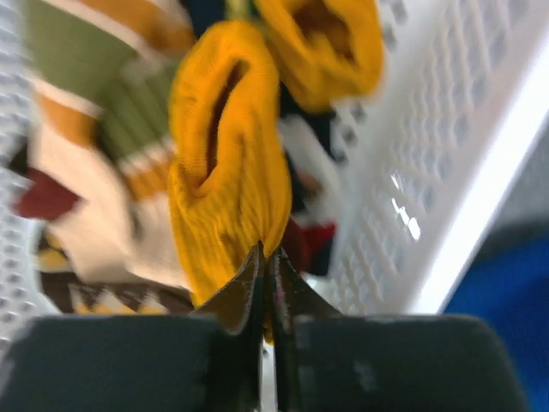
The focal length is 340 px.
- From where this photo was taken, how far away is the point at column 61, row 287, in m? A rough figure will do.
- 0.22 m
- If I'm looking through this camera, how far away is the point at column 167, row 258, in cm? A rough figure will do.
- 16 cm
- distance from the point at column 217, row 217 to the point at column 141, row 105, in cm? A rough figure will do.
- 7 cm
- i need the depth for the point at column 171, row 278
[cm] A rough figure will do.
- 16 cm
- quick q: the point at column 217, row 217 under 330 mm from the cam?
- yes
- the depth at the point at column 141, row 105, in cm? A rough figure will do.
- 15 cm
